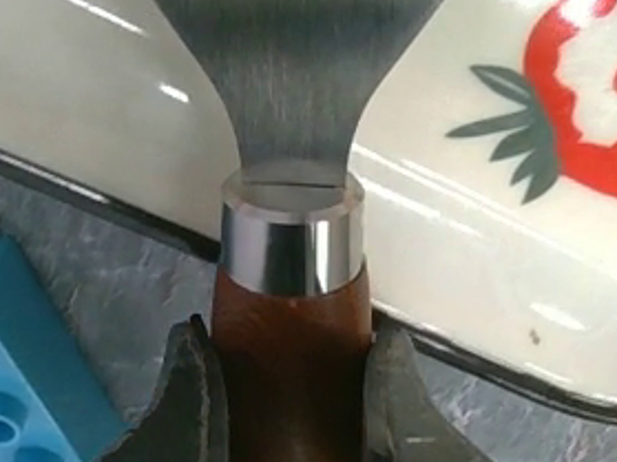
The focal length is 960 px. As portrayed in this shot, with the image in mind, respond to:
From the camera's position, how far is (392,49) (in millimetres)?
114

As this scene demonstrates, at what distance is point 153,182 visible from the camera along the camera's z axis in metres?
0.15

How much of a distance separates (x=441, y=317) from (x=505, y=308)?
0.01 m

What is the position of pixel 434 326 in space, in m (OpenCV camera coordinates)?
(0.023, 0.017, 0.172)

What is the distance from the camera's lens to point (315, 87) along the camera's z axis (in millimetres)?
117

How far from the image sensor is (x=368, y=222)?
0.16 m

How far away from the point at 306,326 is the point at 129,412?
85 mm

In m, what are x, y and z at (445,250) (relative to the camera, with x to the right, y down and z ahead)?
(0.023, 0.003, 0.161)

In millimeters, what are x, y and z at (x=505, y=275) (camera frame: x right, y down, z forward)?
(34, 8, 164)

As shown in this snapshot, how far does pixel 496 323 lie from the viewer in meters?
0.17

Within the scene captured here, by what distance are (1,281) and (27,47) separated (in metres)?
0.04

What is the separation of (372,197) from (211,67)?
4.6cm

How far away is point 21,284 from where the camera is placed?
0.549ft

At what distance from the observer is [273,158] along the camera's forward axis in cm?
12.4

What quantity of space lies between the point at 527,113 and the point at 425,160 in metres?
0.02

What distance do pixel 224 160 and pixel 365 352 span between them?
39mm

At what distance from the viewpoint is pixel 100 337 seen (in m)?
0.18

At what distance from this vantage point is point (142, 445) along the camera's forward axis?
0.325 feet

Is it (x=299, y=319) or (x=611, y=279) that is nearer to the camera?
(x=299, y=319)
